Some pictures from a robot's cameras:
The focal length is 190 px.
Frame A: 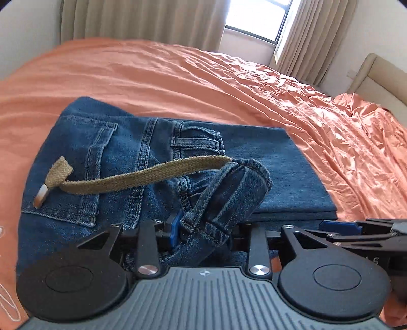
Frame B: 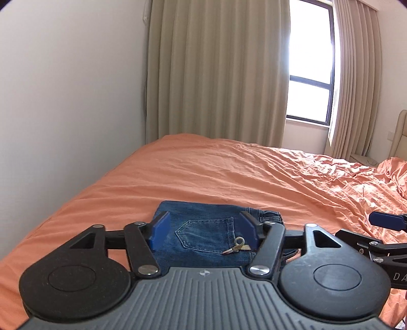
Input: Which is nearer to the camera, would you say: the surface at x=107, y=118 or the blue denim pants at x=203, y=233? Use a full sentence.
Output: Between the surface at x=107, y=118 and the blue denim pants at x=203, y=233, the lens is nearest to the blue denim pants at x=203, y=233.
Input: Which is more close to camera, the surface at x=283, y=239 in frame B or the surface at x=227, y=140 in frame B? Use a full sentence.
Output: When the surface at x=283, y=239 in frame B and the surface at x=227, y=140 in frame B are compared by distance to the camera, the closer is the surface at x=283, y=239 in frame B.
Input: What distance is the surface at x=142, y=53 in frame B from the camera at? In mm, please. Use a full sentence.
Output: The surface at x=142, y=53 in frame B has a depth from the camera of 1531 mm.
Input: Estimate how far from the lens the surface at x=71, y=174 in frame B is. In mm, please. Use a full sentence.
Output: The depth at the surface at x=71, y=174 in frame B is 940 mm.
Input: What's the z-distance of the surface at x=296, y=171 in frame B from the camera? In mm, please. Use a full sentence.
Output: Seen from the camera, the surface at x=296, y=171 in frame B lies at a depth of 879 mm.
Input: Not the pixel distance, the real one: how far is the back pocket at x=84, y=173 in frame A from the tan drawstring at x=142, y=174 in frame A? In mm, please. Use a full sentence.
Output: The straight-line distance between the back pocket at x=84, y=173 in frame A and the tan drawstring at x=142, y=174 in frame A is 66 mm.
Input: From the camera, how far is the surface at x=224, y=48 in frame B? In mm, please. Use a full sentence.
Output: From the lens, the surface at x=224, y=48 in frame B is about 1488 mm away.
